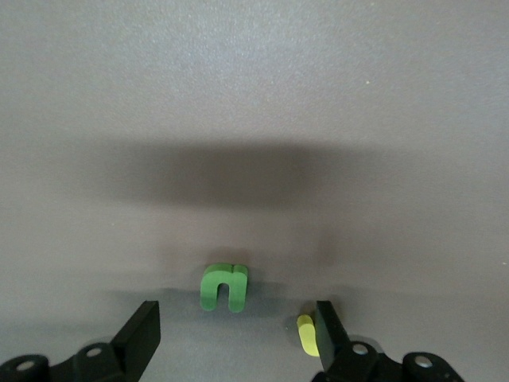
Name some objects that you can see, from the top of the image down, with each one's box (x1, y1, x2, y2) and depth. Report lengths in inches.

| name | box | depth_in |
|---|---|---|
| green letter n | [200, 263, 248, 313] | 6.1 |
| yellow plastic piece | [297, 314, 319, 357] | 6.5 |

